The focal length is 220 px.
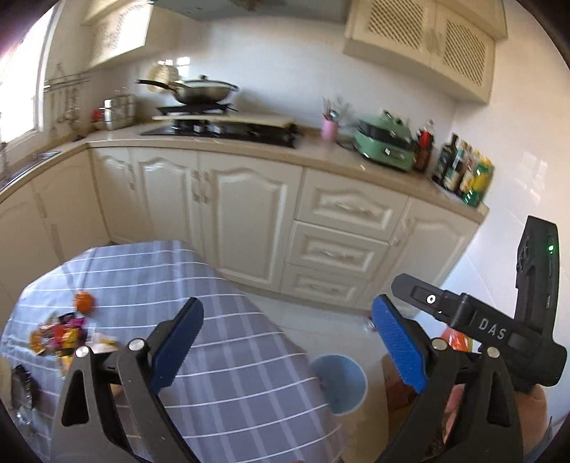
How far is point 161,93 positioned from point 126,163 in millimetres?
695

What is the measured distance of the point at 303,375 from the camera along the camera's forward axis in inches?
8.98

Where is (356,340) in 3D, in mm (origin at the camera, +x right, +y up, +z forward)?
(370, -550, 1048)

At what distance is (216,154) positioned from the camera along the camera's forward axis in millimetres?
748

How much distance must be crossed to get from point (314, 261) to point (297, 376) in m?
0.75

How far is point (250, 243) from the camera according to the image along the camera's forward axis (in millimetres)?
966

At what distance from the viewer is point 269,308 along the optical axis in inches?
44.81

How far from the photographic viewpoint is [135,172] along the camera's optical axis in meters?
0.85

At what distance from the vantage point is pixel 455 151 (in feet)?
2.38

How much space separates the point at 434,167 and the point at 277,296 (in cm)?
110.6

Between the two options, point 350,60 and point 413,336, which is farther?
point 350,60

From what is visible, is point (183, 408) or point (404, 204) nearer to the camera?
point (183, 408)

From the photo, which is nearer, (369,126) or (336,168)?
(336,168)

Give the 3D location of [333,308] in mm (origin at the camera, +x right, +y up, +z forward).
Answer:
(261, -394, 1161)

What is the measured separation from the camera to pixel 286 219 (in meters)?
0.87

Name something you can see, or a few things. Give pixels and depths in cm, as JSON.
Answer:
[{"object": "pale blue bin", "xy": [342, 381], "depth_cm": 73.1}, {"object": "green appliance", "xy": [387, 139], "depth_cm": 72.0}, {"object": "blue-grey striped cloth", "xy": [228, 356], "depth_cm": 23.5}]

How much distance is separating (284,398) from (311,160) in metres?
0.68

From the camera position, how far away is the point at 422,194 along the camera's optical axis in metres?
0.70
